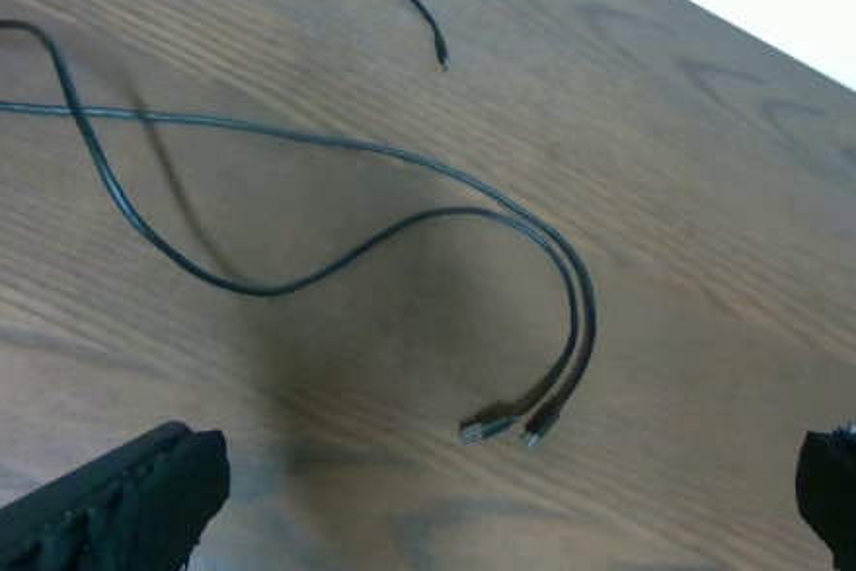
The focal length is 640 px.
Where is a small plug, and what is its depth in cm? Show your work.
Location: (494, 419)
Endpoints: (460, 436), (511, 410)
Size in pixels = √((511 − 460)² + (436 − 410)²) = 57 px
True size ≈ 3.5 cm
Depth = focal length × true size / size in pixels = 640 × 3.5 / 57 = 39.3 cm
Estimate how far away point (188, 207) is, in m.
0.372
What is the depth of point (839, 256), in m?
0.571
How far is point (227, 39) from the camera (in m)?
0.434
